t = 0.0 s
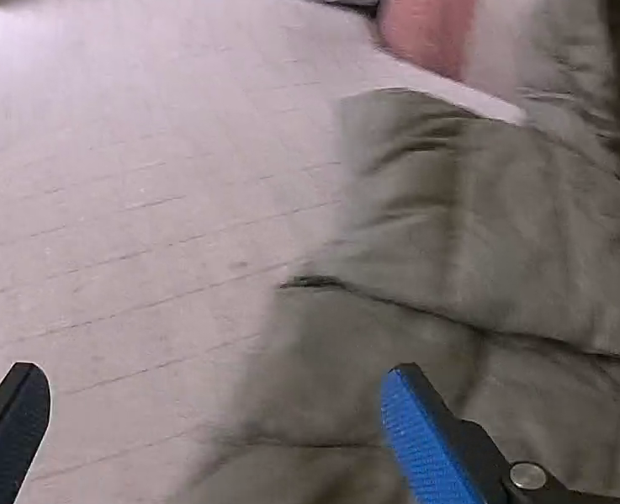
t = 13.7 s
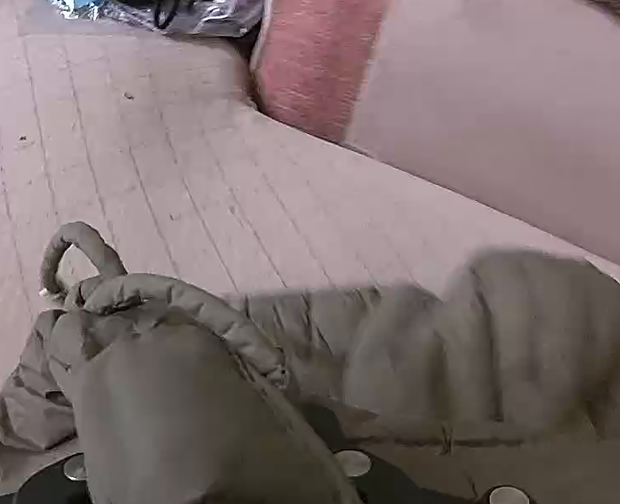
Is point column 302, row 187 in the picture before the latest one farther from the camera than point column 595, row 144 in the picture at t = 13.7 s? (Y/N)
N
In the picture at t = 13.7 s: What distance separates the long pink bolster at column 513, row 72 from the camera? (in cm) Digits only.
42.0
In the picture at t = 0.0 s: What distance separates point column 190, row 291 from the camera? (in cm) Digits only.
26.3
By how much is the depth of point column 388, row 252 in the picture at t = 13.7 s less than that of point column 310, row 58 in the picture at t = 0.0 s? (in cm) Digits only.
10.4
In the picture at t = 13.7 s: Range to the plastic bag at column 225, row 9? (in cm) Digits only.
46.1
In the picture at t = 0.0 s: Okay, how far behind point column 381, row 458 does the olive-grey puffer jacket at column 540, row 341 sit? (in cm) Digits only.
7.1
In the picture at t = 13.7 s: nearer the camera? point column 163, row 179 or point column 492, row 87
point column 163, row 179
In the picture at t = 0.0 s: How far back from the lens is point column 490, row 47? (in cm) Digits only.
52.9
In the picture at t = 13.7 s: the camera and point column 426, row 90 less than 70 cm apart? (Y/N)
Y
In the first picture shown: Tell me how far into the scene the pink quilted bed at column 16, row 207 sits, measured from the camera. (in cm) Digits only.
27.3
